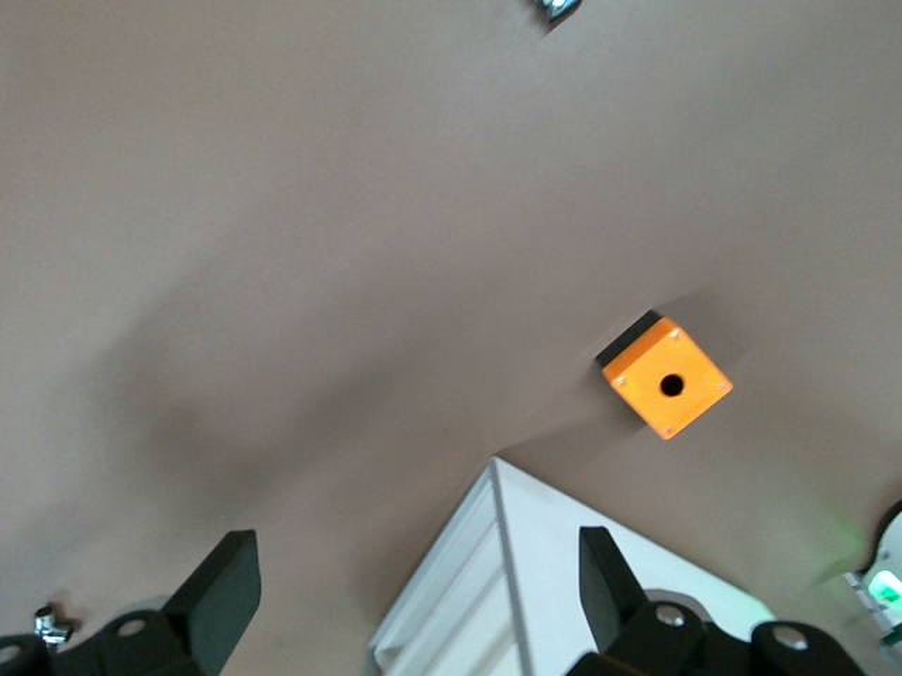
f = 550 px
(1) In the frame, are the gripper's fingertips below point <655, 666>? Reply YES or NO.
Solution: NO.
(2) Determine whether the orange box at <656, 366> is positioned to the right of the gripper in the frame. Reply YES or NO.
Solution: YES
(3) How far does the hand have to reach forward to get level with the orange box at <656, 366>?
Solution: 29.2 cm ahead.
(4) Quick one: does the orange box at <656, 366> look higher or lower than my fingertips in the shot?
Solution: In the shot, the orange box at <656, 366> appears higher than the fingertips.
